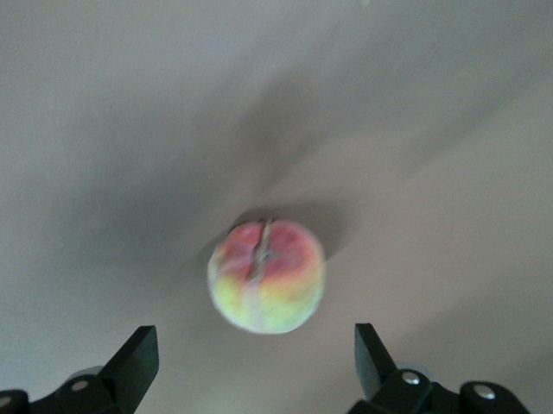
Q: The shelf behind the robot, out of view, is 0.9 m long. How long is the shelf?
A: 0.9 m
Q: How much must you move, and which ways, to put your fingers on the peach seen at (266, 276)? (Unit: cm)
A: 0.4 centimeters right; 1.0 centimeters up; 5.2 centimeters forward
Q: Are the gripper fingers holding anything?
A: No, there is nothing between the gripper fingers.
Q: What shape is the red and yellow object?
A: Roughly round
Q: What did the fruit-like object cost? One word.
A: Unknown
